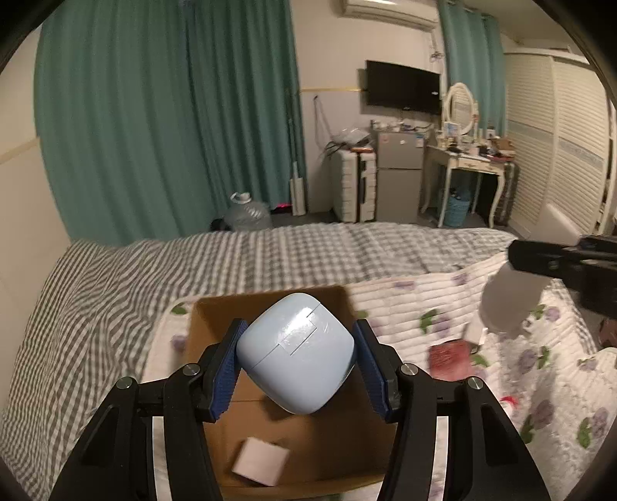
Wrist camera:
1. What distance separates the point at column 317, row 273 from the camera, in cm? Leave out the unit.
41.1
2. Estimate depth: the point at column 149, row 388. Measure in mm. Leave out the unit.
64
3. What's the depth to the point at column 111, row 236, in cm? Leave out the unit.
86.6
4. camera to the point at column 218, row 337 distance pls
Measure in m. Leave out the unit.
0.309
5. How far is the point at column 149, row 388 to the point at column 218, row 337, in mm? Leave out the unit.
259
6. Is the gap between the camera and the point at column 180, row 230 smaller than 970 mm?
no
